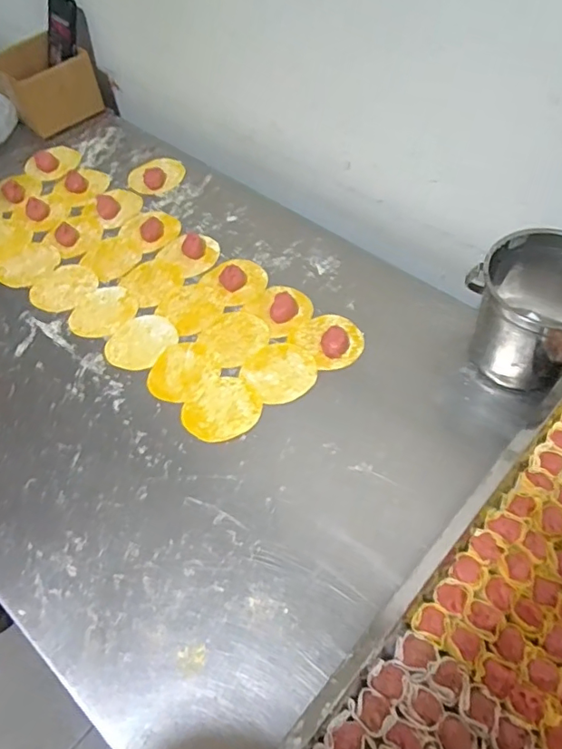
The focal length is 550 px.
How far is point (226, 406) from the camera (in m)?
0.643
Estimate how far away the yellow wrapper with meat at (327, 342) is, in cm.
68.4
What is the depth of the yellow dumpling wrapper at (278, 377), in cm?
66.8
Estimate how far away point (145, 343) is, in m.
0.708
